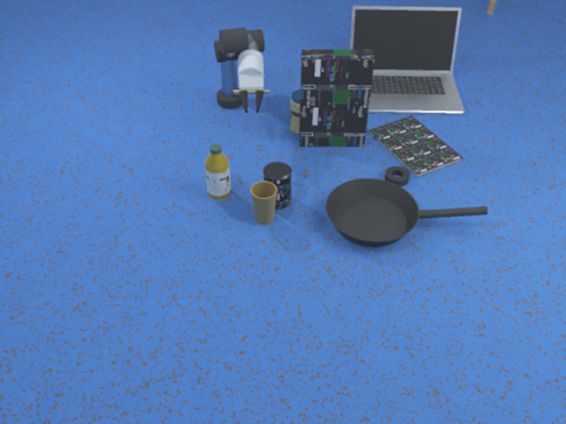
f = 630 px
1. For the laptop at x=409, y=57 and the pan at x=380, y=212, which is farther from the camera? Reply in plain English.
The laptop is the farther one.
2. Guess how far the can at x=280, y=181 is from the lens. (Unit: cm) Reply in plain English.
Close to 162 cm.
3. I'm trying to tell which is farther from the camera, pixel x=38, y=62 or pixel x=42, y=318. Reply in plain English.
Pixel x=38, y=62, I'd say.
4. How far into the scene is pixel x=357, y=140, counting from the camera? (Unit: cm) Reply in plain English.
Estimated at 187 cm.
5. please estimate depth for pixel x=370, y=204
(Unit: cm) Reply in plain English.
Looks like 170 cm.
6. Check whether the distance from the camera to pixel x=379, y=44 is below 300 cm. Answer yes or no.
Yes.
